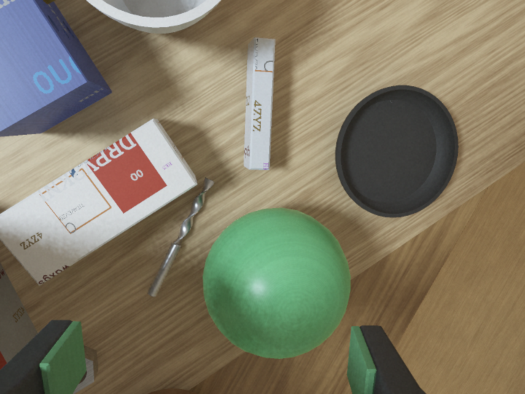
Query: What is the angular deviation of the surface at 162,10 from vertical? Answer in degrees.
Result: 90 deg.
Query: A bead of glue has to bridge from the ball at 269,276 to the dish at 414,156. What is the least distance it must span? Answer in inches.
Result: 1 in.
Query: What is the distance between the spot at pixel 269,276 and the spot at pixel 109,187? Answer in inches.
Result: 3 in.
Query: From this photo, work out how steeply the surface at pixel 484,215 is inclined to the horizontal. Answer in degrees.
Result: 0 deg.
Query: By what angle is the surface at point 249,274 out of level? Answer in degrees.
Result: 37 deg.
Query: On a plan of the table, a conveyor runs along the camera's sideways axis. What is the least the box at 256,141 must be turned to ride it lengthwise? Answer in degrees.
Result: 88 deg.
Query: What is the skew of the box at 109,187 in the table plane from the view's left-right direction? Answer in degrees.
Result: 32 deg.
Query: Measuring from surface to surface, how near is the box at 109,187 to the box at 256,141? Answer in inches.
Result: 1 in.
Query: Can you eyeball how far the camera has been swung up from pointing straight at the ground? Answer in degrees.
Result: 15 deg.
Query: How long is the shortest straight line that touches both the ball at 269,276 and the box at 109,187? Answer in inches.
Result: 1 in.
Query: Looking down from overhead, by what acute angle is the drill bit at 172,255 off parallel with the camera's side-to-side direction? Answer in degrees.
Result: 62 deg.
